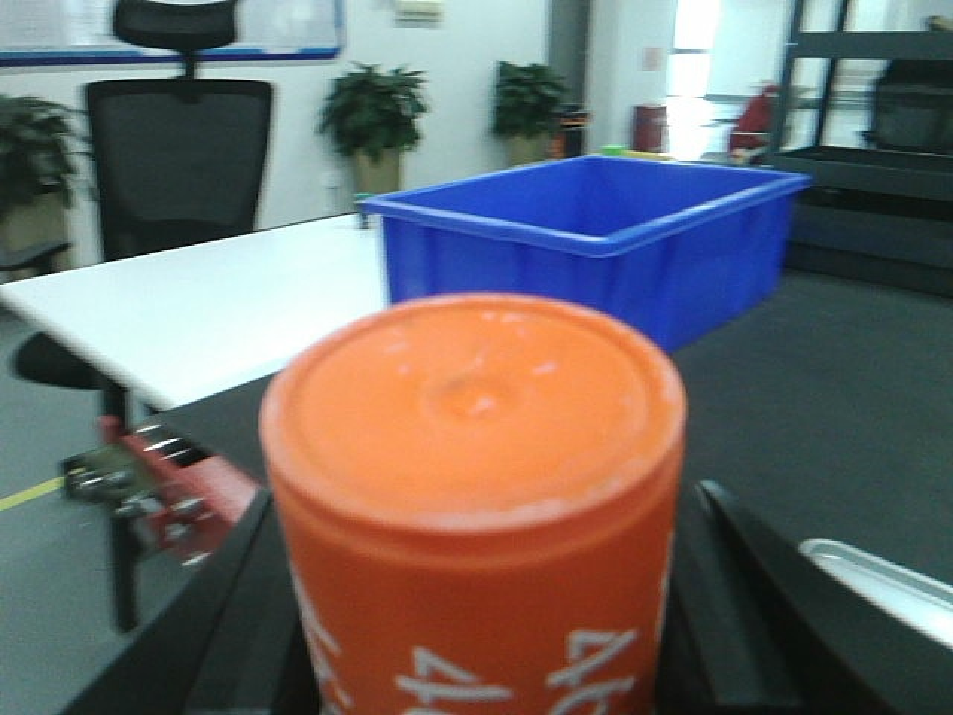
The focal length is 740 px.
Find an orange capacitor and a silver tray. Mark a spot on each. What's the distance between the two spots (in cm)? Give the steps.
Orange capacitor: pixel (474, 492), depth ≈ 7.0 cm
Silver tray: pixel (880, 580), depth ≈ 50.5 cm
Gap across the image ≈ 31.3 cm
Depth gap = 50.5 − 7.0 = 43.5 cm
Distance = √(gap across the image² + depth gap²) = √(31.3² + 43.5²) = 53.6 cm
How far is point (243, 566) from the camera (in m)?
0.091
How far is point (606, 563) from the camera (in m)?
0.070
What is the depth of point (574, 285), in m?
0.734
